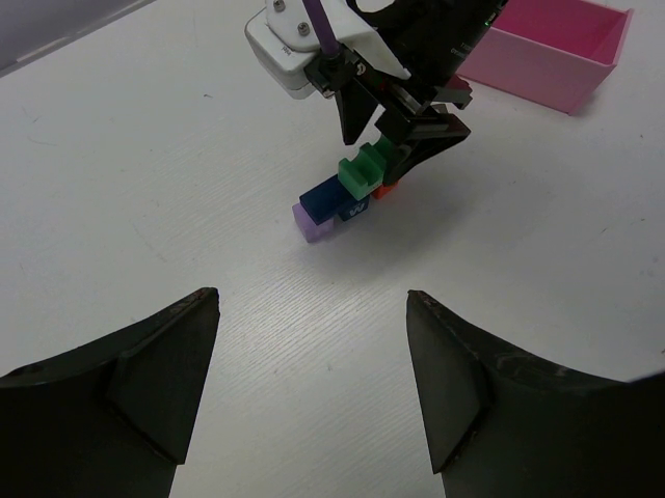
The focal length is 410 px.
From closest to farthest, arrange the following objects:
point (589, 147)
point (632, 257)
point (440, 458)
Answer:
1. point (440, 458)
2. point (632, 257)
3. point (589, 147)

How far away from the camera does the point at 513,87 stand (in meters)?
0.45

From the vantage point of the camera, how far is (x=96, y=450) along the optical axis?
0.07 meters

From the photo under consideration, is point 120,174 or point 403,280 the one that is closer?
point 403,280

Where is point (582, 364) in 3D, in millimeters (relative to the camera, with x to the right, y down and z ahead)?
(231, 101, 362)

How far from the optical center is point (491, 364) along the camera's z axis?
7.9 centimetres

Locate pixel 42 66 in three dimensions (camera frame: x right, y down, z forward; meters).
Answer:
(-0.341, -0.225, 0.487)

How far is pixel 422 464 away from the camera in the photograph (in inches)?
13.44

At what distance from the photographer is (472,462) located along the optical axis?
8.2cm

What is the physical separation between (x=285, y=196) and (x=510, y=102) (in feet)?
0.90

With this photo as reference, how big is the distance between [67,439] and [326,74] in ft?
0.64

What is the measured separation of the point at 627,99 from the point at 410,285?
33.1 cm

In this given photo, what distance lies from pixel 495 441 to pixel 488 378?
0.01 meters

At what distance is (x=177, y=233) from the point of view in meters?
0.41

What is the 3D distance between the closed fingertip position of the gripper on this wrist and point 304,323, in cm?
23.7

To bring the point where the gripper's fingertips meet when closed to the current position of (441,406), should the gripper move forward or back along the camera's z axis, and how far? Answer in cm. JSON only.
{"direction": "back", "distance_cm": 4.6}

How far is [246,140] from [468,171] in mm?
239

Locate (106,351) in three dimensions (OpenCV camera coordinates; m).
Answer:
(-0.047, 0.021, 0.087)

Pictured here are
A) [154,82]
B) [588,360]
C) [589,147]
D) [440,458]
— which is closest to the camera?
[440,458]

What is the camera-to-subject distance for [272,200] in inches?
16.60

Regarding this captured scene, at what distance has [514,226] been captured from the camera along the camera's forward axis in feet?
1.33

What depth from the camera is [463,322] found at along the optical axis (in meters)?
0.11

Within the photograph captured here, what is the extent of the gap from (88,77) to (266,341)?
383mm

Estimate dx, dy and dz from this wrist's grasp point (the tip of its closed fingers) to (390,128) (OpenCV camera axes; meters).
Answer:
(0.047, -0.096, 0.108)

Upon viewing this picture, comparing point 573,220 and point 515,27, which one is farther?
point 515,27

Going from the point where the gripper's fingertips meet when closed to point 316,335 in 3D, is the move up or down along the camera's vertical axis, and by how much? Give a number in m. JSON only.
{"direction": "down", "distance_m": 0.060}

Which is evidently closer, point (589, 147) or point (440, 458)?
point (440, 458)
